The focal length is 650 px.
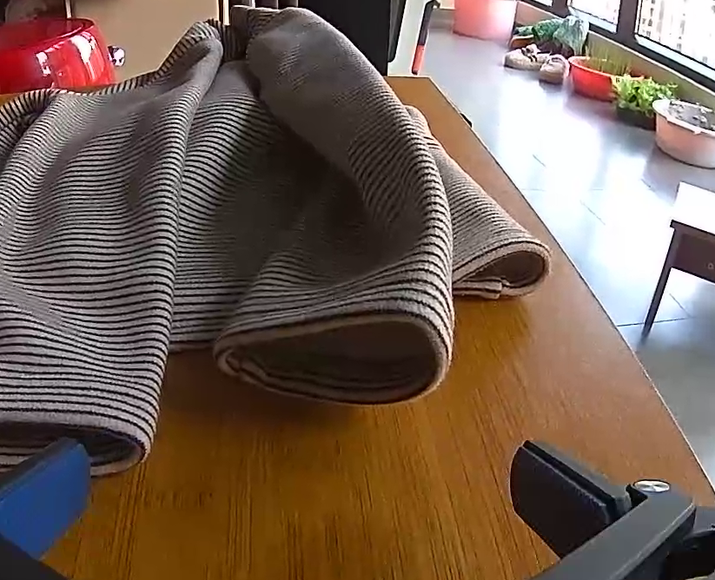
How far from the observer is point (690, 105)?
206.8cm

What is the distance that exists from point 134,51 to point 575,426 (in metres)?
0.849

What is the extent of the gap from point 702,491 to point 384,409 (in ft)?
0.362

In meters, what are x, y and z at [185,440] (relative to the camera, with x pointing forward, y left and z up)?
(0.195, 0.054, -0.048)

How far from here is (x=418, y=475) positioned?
19.0 centimetres

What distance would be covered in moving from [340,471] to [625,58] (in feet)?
9.463

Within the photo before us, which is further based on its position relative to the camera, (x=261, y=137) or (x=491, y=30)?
(x=491, y=30)

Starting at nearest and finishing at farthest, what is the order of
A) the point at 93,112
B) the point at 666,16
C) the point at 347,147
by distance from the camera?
the point at 347,147, the point at 93,112, the point at 666,16

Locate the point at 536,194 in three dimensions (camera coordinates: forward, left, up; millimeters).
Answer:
(1648, -473, 248)

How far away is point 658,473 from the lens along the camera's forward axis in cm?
19.1

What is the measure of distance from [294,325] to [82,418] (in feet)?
0.225

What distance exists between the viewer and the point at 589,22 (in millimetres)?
2919

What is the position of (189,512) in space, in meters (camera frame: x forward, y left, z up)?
(0.173, 0.047, -0.064)

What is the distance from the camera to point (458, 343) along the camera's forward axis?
0.244 meters

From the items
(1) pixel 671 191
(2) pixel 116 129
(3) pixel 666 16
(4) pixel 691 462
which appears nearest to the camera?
(4) pixel 691 462

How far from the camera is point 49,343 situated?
0.195 meters

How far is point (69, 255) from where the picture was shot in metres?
0.238

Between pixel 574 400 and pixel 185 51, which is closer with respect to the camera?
pixel 574 400

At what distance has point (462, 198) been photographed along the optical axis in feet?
0.900

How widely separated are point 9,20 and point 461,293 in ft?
3.216

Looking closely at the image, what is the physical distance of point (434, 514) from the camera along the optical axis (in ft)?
0.582

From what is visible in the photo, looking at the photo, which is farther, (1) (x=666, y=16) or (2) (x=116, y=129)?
(1) (x=666, y=16)

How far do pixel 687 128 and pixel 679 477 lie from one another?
6.661ft
